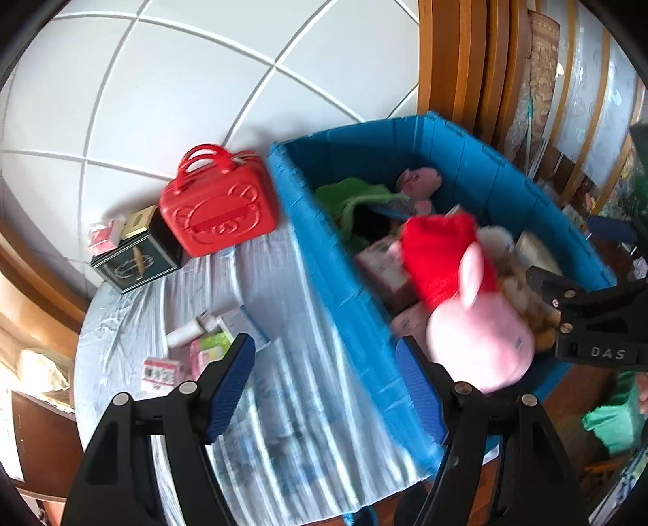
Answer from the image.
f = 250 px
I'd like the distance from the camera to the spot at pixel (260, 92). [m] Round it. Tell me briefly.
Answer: In camera coordinates, the spot at pixel (260, 92) has a depth of 0.53 meters.
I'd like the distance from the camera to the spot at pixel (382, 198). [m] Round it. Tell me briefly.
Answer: In camera coordinates, the spot at pixel (382, 198) has a depth of 0.48 meters.
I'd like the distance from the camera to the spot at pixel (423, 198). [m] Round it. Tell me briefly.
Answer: In camera coordinates, the spot at pixel (423, 198) has a depth of 0.57 meters.
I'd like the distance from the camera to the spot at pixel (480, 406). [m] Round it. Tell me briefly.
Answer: In camera coordinates, the spot at pixel (480, 406) has a depth of 0.06 meters.
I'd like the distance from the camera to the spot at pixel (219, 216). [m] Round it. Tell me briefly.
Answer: In camera coordinates, the spot at pixel (219, 216) has a depth of 0.59 meters.
